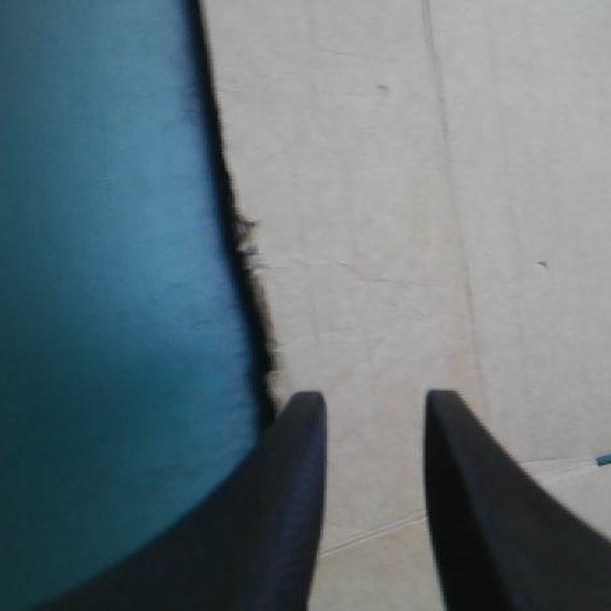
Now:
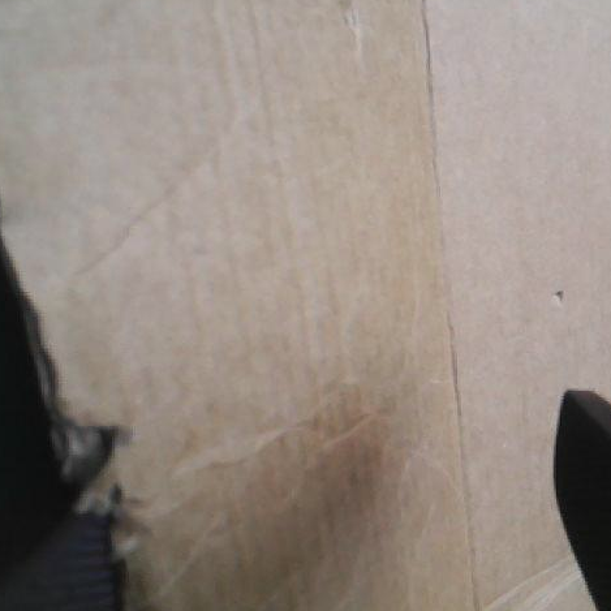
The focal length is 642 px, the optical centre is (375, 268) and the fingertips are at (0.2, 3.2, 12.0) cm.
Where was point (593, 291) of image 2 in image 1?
[569, 268]
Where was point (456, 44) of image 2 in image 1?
[462, 109]
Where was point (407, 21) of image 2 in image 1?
[426, 97]
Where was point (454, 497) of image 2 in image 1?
[470, 372]
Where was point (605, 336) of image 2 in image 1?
[582, 299]
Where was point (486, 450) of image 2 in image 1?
[493, 351]
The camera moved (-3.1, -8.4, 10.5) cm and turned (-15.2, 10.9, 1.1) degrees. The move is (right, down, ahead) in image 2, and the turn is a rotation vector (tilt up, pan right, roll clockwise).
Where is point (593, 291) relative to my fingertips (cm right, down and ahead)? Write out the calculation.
Same point in image 1: (569, 268)
Lens distortion: small
Corrected for the turn = (569, 268) rotated by (15.2, -10.9, -1.1) degrees = (444, 94)
Parallax in y = 94 - 291 = -197 px
Pixels from centre = 94 - 268 = -174 px
Depth = (focal length * move down - pixels from centre * move ahead) / parallax = (642 * (-8.4) - (-174) * 10.5) / (-197) = (-5392.8 - (-1827)) / (-197) = -3565.8 / (-197) = 18.1 cm
Right of the camera = (x - centre x) * depth / focal length = (593 - 375) * 18.1 / 642 = 6.1 cm
Down from the camera = (y - centre y) * depth / focal length = (291 - 268) * 18.1 / 642 = 0.6 cm
From the fingertips = (right, down, depth) - fingertips = (6.1, 0.6, 18.1) - (0.2, 3.2, 12.0) = (5.9, -2.6, 6.1) cm
Between the fingers? no
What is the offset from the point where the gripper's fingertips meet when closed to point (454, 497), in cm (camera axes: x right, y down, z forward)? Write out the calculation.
Same point in image 1: (470, 372)
Lens distortion: small
Corrected for the turn = (470, 372) rotated by (15.2, -10.9, -1.1) degrees = (347, 199)
Parallax in y = 199 - 497 = -298 px
Pixels from centre = 199 - 268 = -69 px
Depth = (focal length * move down - pixels from centre * move ahead) / parallax = (642 * (-8.4) - (-69) * 10.5) / (-298) = (-5392.8 - (-724.5)) / (-298) = -4668.3 / (-298) = 15.7 cm
Right of the camera = (x - centre x) * depth / focal length = (454 - 375) * 15.7 / 642 = 1.9 cm
Down from the camera = (y - centre y) * depth / focal length = (497 - 268) * 15.7 / 642 = 5.6 cm
From the fingertips = (right, down, depth) - fingertips = (1.9, 5.6, 15.7) - (0.2, 3.2, 12.0) = (1.7, 2.4, 3.7) cm
Between the fingers? no
